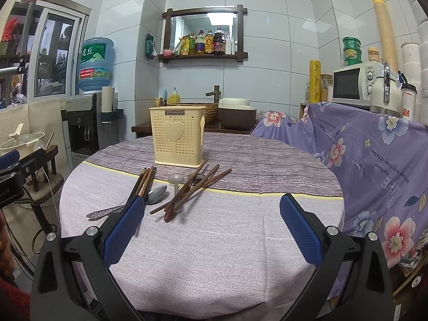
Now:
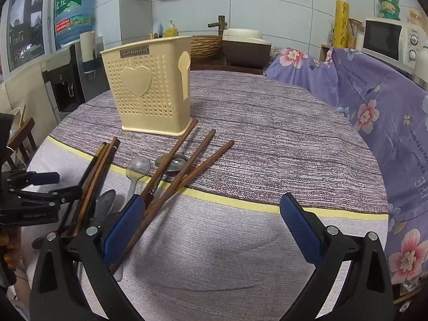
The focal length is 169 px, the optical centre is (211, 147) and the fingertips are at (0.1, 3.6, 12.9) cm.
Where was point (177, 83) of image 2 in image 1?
[199, 134]
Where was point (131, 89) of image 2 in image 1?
[169, 135]
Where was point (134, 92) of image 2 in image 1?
[170, 137]
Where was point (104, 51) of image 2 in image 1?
[152, 108]
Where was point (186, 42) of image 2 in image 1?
[203, 111]
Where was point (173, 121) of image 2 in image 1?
[194, 158]
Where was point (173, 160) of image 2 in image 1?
[197, 175]
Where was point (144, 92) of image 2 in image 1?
[177, 138]
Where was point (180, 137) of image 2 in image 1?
[197, 168]
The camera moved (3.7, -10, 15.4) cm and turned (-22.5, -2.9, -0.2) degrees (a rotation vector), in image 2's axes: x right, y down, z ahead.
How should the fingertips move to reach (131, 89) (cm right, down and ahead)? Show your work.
Match in image 1: (169, 135)
Lens distortion: too large to triangulate
Depth ≈ 23.0 cm
Right of the camera ≈ -12.4 cm
Down from the camera ≈ -9.0 cm
Offset = (right, down, depth) − fingertips = (-12.4, -9.0, 23.0) − (0.1, 3.6, 12.9) = (-12.5, -12.6, 10.1) cm
If I closed now, would that point be between the fingertips? no
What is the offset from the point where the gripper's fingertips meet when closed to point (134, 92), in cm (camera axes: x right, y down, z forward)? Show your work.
Match in image 1: (170, 137)
Lens distortion: too large to triangulate
Depth ≈ 23.4 cm
Right of the camera ≈ -12.1 cm
Down from the camera ≈ -8.6 cm
Offset = (right, down, depth) − fingertips = (-12.1, -8.6, 23.4) − (0.1, 3.6, 12.9) = (-12.2, -12.2, 10.5) cm
If I closed now, would that point be between the fingertips? no
